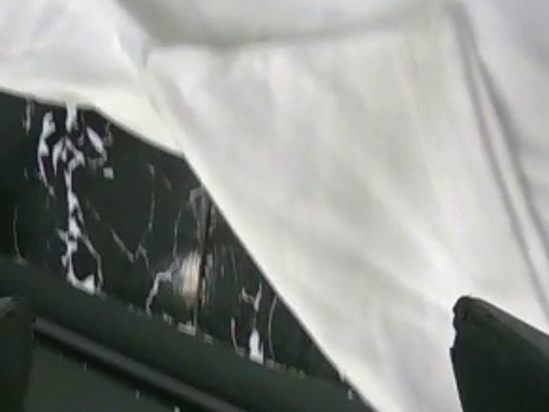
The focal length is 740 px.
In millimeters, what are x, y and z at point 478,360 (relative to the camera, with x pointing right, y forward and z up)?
(37, 136, -28)

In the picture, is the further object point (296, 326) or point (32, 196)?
point (32, 196)

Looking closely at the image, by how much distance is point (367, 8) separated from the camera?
0.873 feet

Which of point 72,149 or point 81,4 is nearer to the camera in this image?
point 81,4

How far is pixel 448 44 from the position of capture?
25.2cm

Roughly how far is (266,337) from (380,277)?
0.07 meters

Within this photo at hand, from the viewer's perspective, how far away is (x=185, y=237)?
331 mm

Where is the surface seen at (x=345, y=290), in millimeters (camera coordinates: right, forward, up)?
(26, 276, -32)

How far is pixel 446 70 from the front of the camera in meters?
0.25

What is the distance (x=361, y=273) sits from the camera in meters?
0.27

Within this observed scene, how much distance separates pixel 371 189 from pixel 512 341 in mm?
150

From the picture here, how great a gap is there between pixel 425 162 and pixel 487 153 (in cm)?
2.1

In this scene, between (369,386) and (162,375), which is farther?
(162,375)

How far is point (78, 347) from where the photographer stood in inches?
15.14

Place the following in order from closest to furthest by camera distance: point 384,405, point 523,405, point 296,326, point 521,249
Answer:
point 523,405
point 521,249
point 384,405
point 296,326

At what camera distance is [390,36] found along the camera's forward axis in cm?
26.3

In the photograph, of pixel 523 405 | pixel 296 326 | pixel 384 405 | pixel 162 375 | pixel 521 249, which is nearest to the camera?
pixel 523 405

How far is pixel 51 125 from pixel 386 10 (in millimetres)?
183

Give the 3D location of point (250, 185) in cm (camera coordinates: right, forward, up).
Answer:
(-0.9, 27.7, 0.8)

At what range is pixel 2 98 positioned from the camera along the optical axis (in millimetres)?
378

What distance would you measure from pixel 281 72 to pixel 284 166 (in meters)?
0.04

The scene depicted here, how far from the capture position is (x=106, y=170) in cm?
34.9

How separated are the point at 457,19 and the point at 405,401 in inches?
5.36
